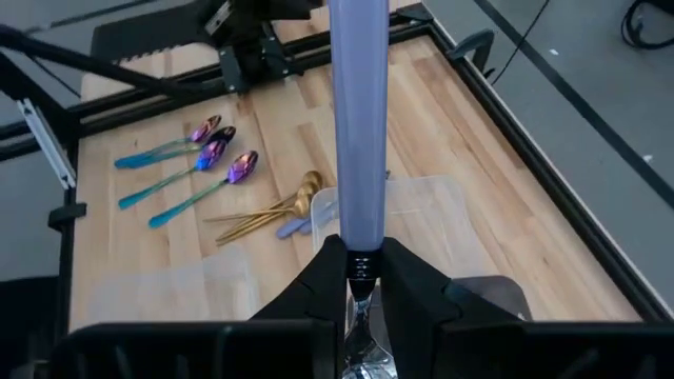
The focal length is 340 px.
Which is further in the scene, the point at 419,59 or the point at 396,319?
the point at 419,59

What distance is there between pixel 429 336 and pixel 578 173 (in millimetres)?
1793

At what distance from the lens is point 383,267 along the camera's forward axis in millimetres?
97

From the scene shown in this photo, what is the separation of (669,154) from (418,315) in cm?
207.3

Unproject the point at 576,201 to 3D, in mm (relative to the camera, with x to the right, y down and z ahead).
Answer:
(359, 15, 502)

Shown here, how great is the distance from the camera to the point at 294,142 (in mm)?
610

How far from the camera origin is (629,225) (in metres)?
1.371

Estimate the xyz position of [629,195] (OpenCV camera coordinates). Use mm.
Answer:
(1251, 17, 1433)

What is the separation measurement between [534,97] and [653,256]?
2.869 feet

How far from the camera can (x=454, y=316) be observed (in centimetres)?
6.1

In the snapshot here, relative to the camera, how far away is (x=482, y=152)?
0.572 meters

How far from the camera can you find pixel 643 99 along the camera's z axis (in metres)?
1.665

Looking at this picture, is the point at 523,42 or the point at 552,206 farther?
the point at 523,42

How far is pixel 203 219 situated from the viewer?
54.6 cm

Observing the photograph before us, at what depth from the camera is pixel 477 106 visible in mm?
620

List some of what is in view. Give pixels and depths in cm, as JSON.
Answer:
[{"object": "pale-handled spoon", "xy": [359, 116], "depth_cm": 8.8}]

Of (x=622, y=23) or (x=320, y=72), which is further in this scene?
(x=622, y=23)

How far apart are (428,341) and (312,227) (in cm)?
46.0
